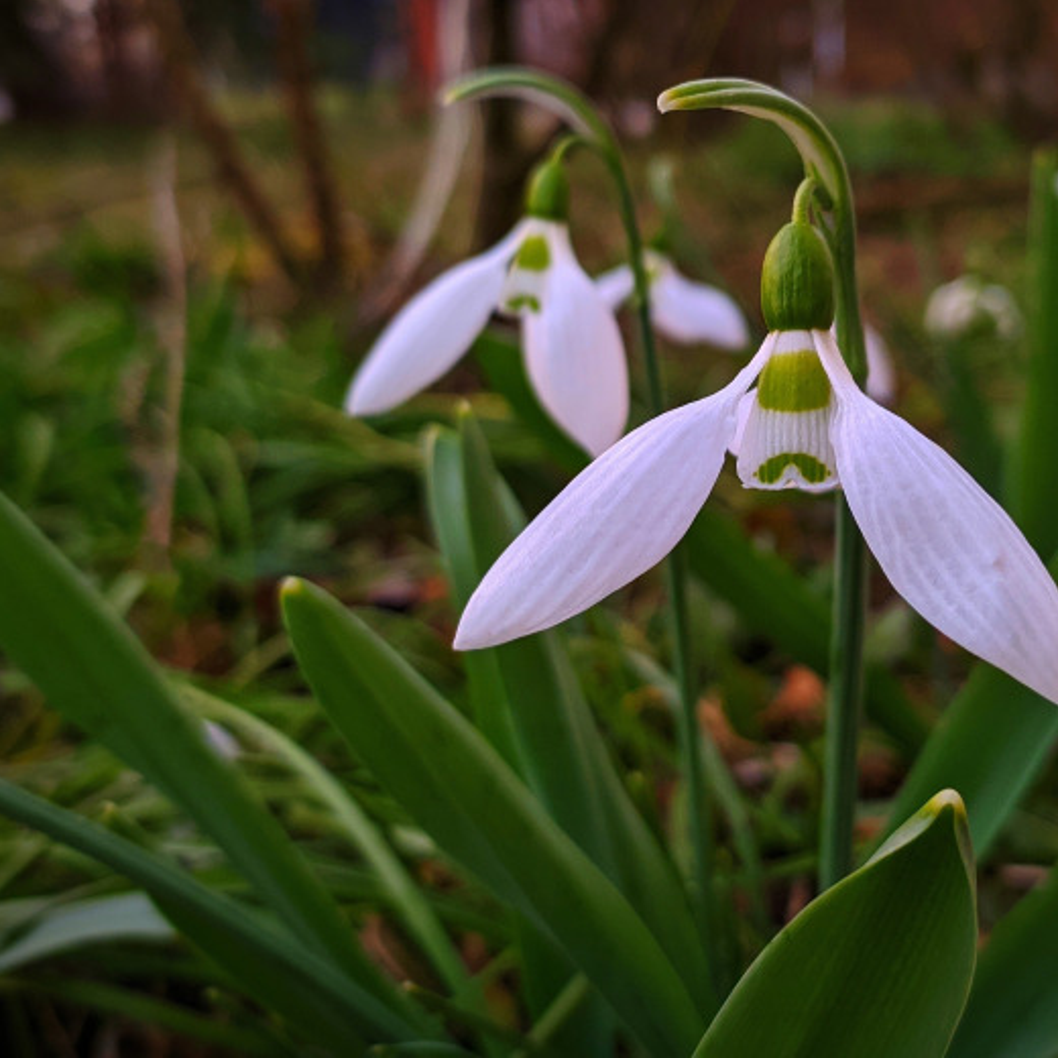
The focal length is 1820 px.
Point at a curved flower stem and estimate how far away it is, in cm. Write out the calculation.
Position in the image: (652, 385)
Edge pixels: (560, 80), (713, 965)
Size in the image = √((713 - 560)² + (965 - 80)²) = 898 px
True size ≈ 6.5 cm
Depth = focal length × true size / size in the image = 1820 × 6.5 / 898 = 13.2 cm
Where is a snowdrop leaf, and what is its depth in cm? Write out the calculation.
Position in the image: (554, 707)
Edge pixels: (432, 430), (713, 1008)
Size in the image = √((713 - 432)² + (1008 - 430)²) = 643 px
True size ≈ 4.5 cm
Depth = focal length × true size / size in the image = 1820 × 4.5 / 643 = 12.7 cm
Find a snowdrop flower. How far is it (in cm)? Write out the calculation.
Position in the image: (792, 452)
Edge pixels: (578, 477), (1018, 532)
Size in the image = √((1018 - 578)² + (532 - 477)²) = 443 px
True size ≈ 2.4 cm
Depth = focal length × true size / size in the image = 1820 × 2.4 / 443 = 9.9 cm
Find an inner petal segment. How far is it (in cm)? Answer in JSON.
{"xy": [788, 422], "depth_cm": 10.5}
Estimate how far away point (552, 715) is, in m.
0.126
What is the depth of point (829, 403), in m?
0.106
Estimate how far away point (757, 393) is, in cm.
10.6
